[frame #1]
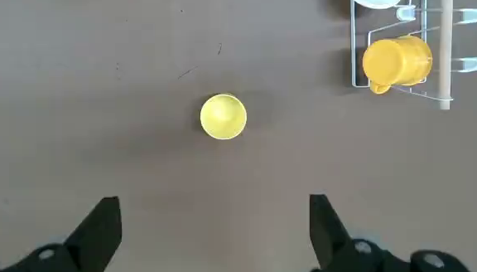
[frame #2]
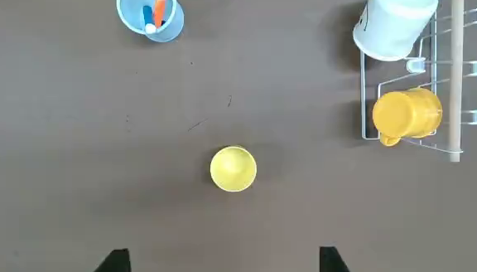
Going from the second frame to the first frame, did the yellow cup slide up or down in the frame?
Up.
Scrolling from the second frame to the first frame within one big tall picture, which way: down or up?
Down.
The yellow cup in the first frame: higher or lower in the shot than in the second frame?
Higher.
